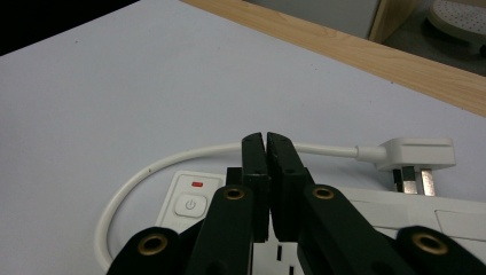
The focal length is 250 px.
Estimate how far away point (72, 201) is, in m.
0.181
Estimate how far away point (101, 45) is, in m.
0.333
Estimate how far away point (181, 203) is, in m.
0.144
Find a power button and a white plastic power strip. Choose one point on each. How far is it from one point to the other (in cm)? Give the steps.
Power button: at (191, 203), depth ≈ 14.4 cm
White plastic power strip: at (393, 211), depth ≈ 13.3 cm
Difference across the image ≈ 11.0 cm
Depth difference = 14.4 − 13.3 = 1.1 cm
Total distance = √(difference across the image² + depth difference²) = √(11.0² + 1.1²) = 11.1 cm
